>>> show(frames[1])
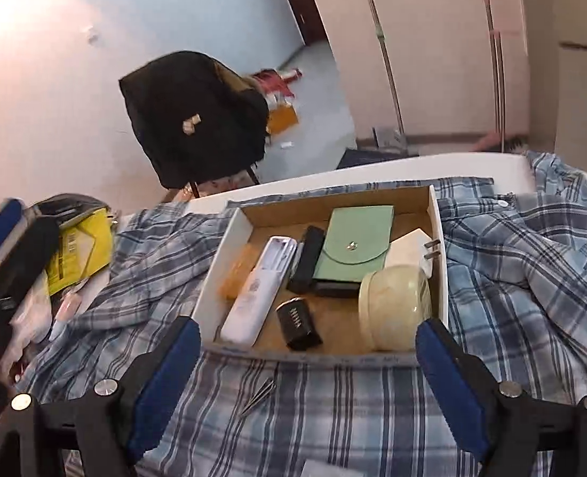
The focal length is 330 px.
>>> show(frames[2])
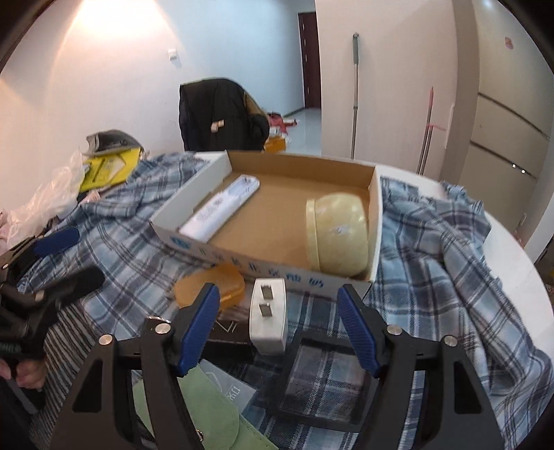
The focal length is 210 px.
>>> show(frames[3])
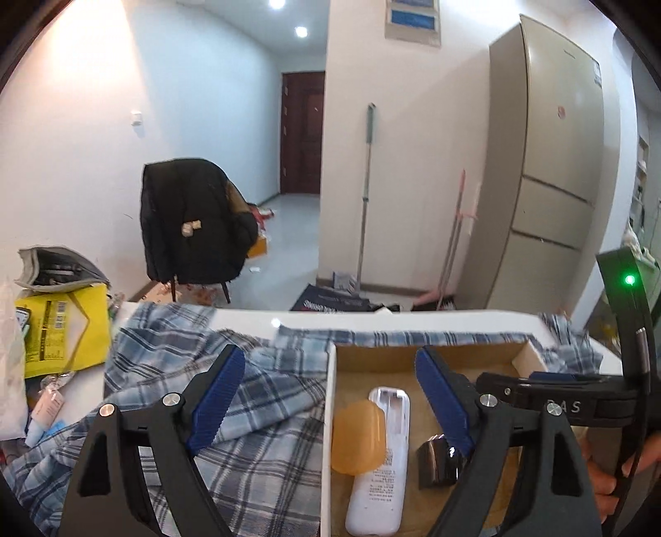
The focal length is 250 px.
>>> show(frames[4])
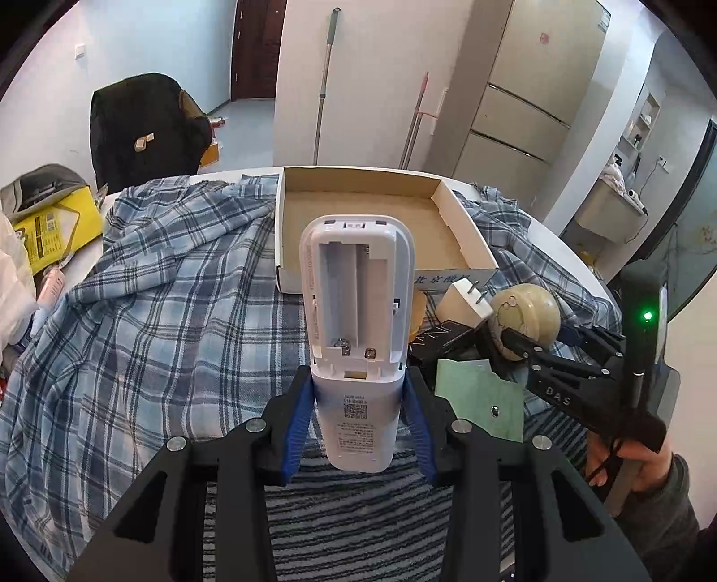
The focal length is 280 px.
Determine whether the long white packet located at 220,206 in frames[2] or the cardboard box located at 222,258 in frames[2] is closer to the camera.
the cardboard box

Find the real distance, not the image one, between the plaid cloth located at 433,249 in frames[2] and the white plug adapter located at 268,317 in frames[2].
~7.3 in

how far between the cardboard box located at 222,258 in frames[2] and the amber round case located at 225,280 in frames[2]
~1.1 in

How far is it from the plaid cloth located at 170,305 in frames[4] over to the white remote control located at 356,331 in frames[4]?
~8.8 in

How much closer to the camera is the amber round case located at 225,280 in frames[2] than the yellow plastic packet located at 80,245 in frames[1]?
15.3 in

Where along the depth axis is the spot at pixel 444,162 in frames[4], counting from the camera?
~49.9 in

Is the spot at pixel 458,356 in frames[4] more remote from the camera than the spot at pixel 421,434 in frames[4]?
yes

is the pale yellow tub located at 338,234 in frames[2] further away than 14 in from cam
no

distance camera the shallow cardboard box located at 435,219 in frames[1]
~11.9 in

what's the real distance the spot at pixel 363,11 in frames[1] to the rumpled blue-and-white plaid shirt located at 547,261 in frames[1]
~55.4 in

